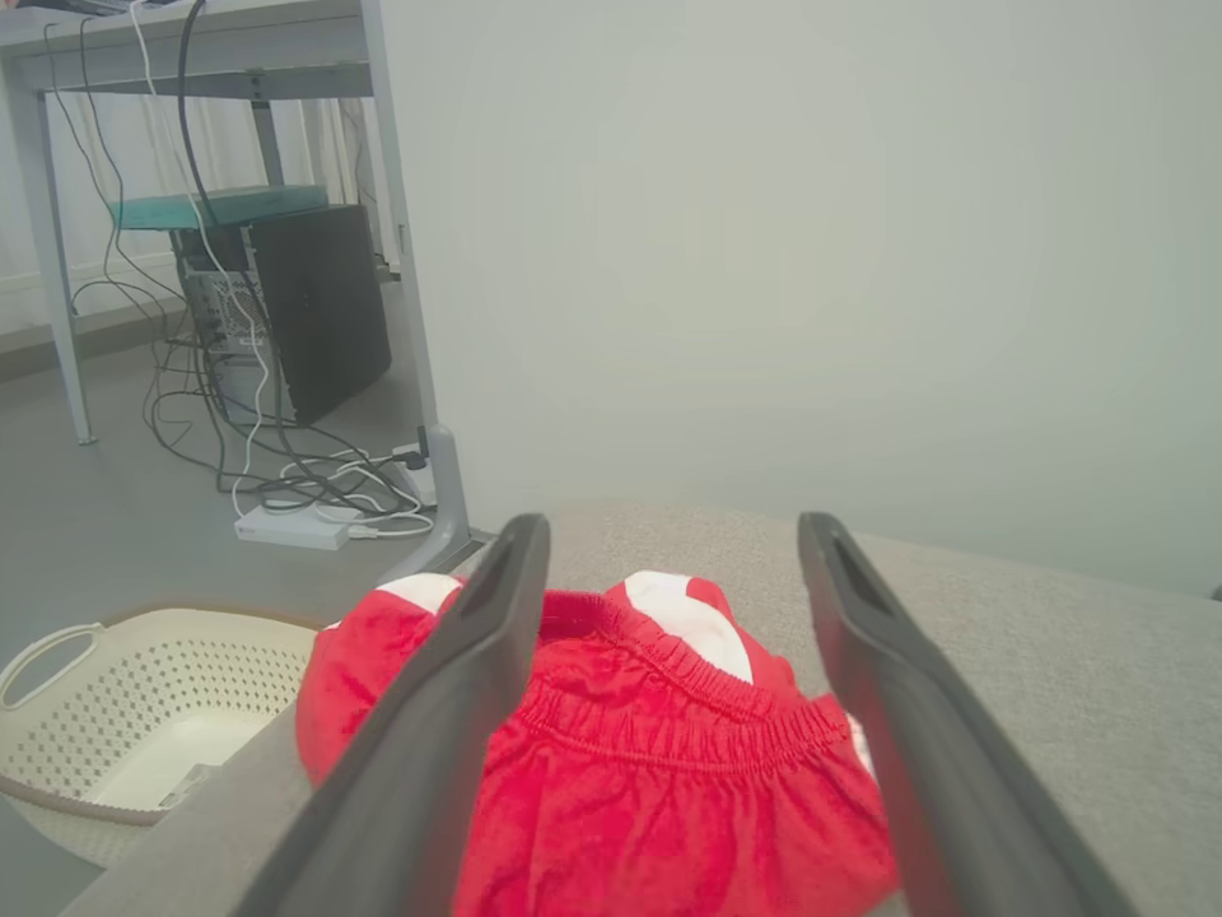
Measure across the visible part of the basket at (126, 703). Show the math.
True span ≈ 24.8 cm
Opposite edges: (14, 805), (231, 609)
Span in pixels = √((231 − 14)² + (805 − 609)²) = 292 px
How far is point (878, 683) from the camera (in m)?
0.074
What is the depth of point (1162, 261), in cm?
50.7
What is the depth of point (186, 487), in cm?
121.3
